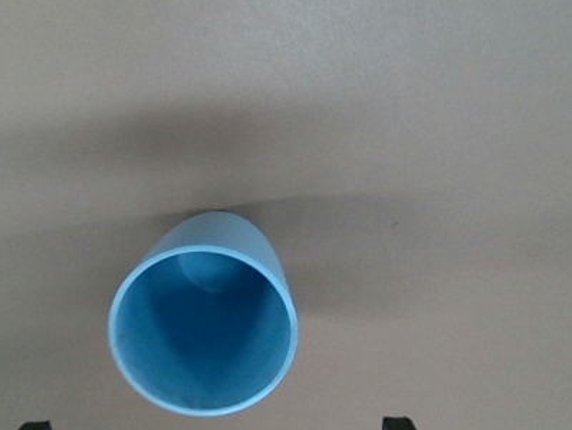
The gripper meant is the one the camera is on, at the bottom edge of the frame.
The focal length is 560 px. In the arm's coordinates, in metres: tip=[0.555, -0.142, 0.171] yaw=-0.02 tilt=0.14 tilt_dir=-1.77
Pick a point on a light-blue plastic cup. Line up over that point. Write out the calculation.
Light-blue plastic cup: at (201, 321)
Where the gripper would land: (241, 249)
Gap right in the image ≈ -0.022 m
Gap up in the image ≈ -0.033 m
Image right, in the arm's axes = (cos(yaw), sin(yaw)) = (cos(-0.02), sin(-0.02)) = (1.000, -0.020)
Image up, in the arm's axes = (-sin(yaw), cos(yaw)) = (0.020, 1.000)
Move = gap right × image right + gap up × image up = -0.022 × (1.000, -0.020) + (-0.033) × (0.020, 1.000) = (-0.023, -0.033) m
New position = tip + move = (0.555, -0.142) + (-0.023, -0.033) = (0.532, -0.175) m
Length of the move = √((-0.023)² + (-0.033)²) = 0.040 m
Already lined up (within 0.02 m)? 0.040 ≥ 0.02, so no
